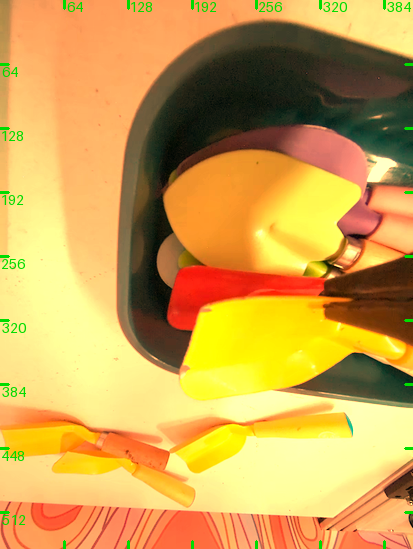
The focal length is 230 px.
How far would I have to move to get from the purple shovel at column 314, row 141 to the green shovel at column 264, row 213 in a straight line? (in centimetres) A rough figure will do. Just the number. 4
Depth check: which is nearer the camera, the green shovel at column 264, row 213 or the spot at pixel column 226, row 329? spot at pixel column 226, row 329
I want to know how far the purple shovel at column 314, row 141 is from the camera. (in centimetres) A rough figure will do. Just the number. 12
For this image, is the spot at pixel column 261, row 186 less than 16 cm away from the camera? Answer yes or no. yes
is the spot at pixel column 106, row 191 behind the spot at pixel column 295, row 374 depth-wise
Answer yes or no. yes
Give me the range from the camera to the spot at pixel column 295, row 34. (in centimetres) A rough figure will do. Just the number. 8
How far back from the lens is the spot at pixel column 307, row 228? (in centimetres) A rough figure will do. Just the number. 13
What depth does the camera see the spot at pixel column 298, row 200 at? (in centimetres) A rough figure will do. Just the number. 13
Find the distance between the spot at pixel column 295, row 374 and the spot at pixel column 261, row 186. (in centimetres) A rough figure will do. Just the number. 10
